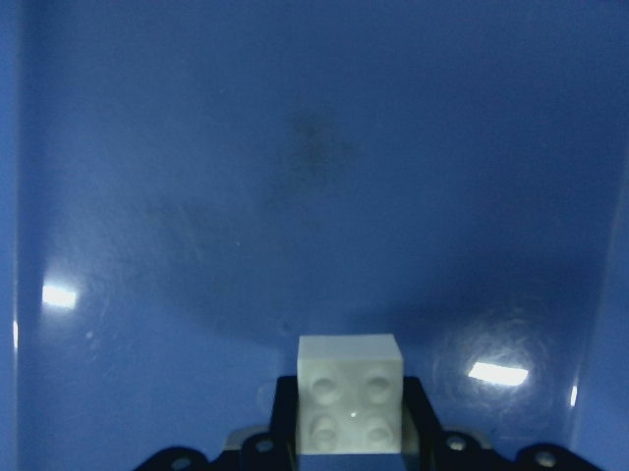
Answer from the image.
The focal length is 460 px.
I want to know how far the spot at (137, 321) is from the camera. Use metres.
0.189 metres
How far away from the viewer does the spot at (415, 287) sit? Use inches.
6.9 inches
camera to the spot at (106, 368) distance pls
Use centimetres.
19.3 centimetres
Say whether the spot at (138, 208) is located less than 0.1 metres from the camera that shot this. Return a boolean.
False
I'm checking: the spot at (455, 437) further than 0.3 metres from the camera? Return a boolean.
False
